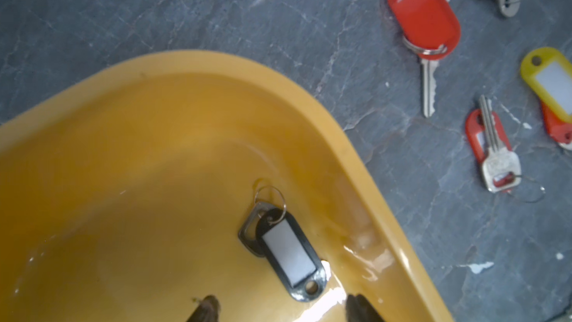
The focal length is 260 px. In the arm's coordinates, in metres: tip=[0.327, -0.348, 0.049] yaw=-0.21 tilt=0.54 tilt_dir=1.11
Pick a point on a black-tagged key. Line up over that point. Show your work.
Black-tagged key: at (284, 243)
Where the gripper would land: (273, 270)
Gap right in the image: about 0.006 m
Gap up in the image: about 0.012 m
Image right, in the arm's axes = (cos(yaw), sin(yaw)) = (cos(-0.21), sin(-0.21)) = (0.978, -0.208)
Image up, in the arm's axes = (-sin(yaw), cos(yaw)) = (0.208, 0.978)
Move = gap right * image right + gap up * image up = 0.006 * (0.978, -0.208) + 0.012 * (0.208, 0.978) = (0.008, 0.010) m
Goal = tip + move = (0.327, -0.348) + (0.008, 0.010) = (0.335, -0.338) m
Length of the move = sqrt(0.008^2 + 0.010^2) = 0.013 m
Lined up before moving (within 0.02 m)? 0.013 < 0.02, so yes
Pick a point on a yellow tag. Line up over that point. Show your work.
Yellow tag: at (554, 79)
Where the gripper would land: (273, 270)
Gap right in the image: about 0.168 m
Gap up in the image: about 0.097 m
Image right, in the arm's axes = (cos(yaw), sin(yaw)) = (cos(-0.21), sin(-0.21)) = (0.978, -0.208)
Image up, in the arm's axes = (-sin(yaw), cos(yaw)) = (0.208, 0.978)
Move = gap right * image right + gap up * image up = 0.168 * (0.978, -0.208) + 0.097 * (0.208, 0.978) = (0.184, 0.060) m
Goal = tip + move = (0.327, -0.348) + (0.184, 0.060) = (0.511, -0.288) m
Length of the move = sqrt(0.184^2 + 0.060^2) = 0.194 m
Lined up before moving (within 0.02 m)? 0.194 >= 0.02, so no
